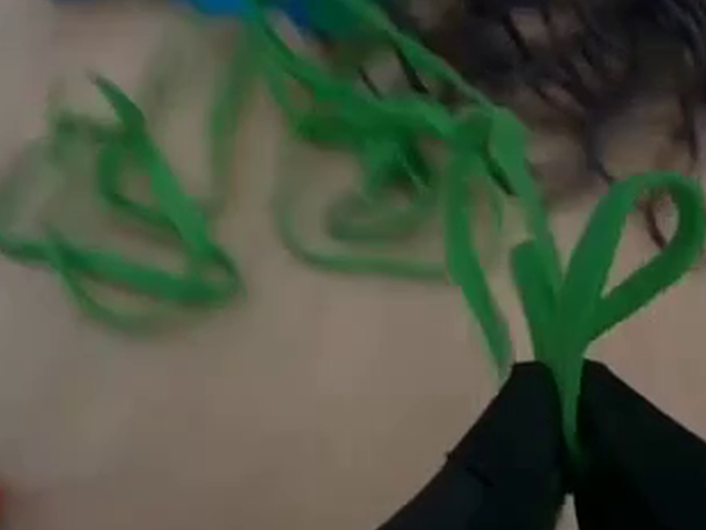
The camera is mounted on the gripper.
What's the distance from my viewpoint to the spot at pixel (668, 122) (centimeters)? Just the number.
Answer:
20.3
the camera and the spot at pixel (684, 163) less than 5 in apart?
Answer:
No.
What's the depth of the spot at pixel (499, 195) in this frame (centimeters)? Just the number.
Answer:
20.0
